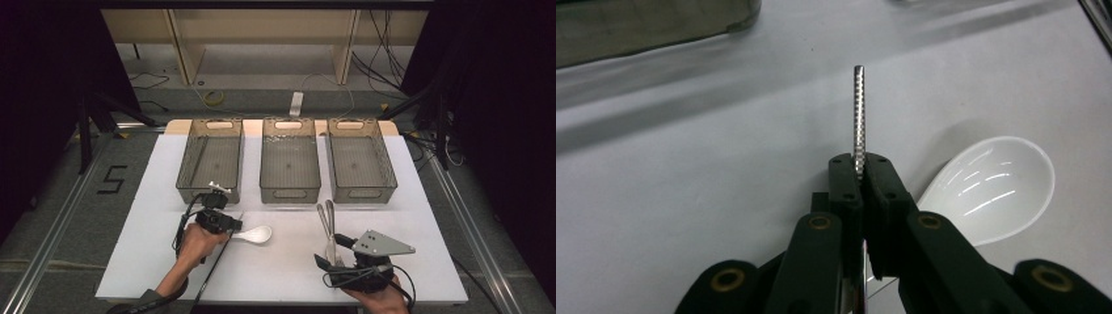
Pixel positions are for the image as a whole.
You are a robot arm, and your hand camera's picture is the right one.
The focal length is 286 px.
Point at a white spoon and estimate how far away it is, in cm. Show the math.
Position in the image: (989, 190)
Opposite edges: (953, 159), (1038, 218)
Size in pixels = √((1038 − 953)² + (218 − 159)²) = 103 px
True size ≈ 4.5 cm
Depth = focal length × true size / size in pixels = 286 × 4.5 / 103 = 12.5 cm
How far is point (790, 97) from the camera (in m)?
0.110
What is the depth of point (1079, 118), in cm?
17.1
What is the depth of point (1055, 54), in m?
0.172
